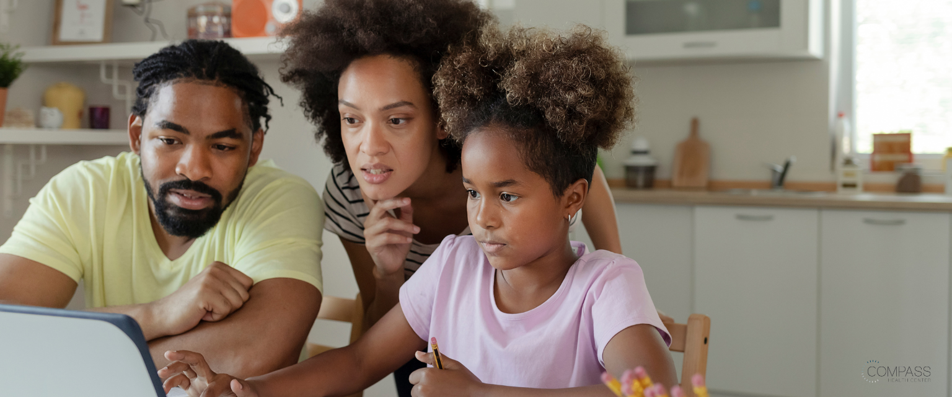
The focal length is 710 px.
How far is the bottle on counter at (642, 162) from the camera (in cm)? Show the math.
Edge pixels: (640, 137), (640, 188)
Real span ≈ 23.2 cm
Span in the image = 188 - 137 = 51 px
Depth = focal length · real span / span in the image = 710 · 23.2 / 51 = 323.0 cm
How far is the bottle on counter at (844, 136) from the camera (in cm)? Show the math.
Edge pixels: (841, 111), (841, 165)
Real span ≈ 22.7 cm
Span in the image = 165 - 111 = 54 px
Depth = focal length · real span / span in the image = 710 · 22.7 / 54 = 298.5 cm
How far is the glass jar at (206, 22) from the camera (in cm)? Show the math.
Edge pixels: (187, 20), (230, 20)
Real span ≈ 14.7 cm
Span in the image = 230 - 187 = 43 px
Depth = focal length · real span / span in the image = 710 · 14.7 / 43 = 242.7 cm
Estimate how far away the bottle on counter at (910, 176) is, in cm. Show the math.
Edge pixels: (908, 163), (908, 193)
Real span ≈ 12.2 cm
Span in the image = 193 - 163 = 30 px
Depth = focal length · real span / span in the image = 710 · 12.2 / 30 = 288.7 cm
